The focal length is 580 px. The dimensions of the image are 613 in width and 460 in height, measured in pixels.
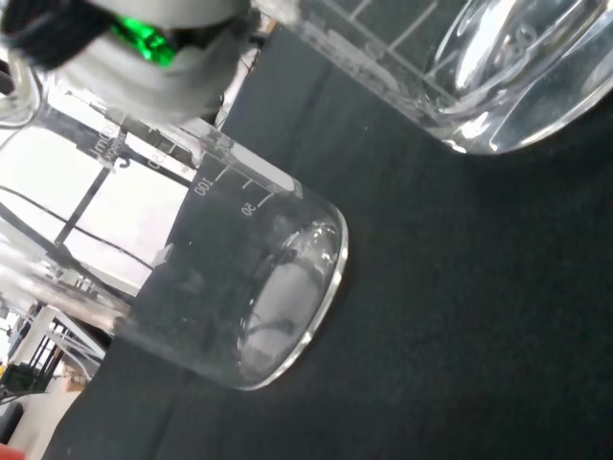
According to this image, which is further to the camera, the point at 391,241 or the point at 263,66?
the point at 263,66

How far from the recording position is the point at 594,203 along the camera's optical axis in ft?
0.317

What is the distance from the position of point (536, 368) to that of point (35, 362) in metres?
2.583

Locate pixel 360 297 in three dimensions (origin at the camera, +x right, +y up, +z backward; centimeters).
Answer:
(1.3, -1.7, -14.7)

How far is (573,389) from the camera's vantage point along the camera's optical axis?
0.082 meters

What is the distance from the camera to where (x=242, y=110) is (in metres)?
0.474

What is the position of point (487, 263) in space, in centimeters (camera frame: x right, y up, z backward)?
(3.4, -0.6, -11.2)

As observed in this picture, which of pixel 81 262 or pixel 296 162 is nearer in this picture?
pixel 81 262

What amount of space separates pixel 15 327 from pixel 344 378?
100.44 inches

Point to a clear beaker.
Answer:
(240, 298)

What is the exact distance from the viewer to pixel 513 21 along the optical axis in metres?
0.108

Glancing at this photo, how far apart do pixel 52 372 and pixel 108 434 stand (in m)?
2.341

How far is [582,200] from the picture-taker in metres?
0.099

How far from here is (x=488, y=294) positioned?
0.351ft

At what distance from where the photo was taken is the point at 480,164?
132 mm

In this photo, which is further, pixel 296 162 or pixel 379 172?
pixel 296 162

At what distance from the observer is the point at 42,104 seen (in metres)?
0.132

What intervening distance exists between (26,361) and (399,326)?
8.276 feet
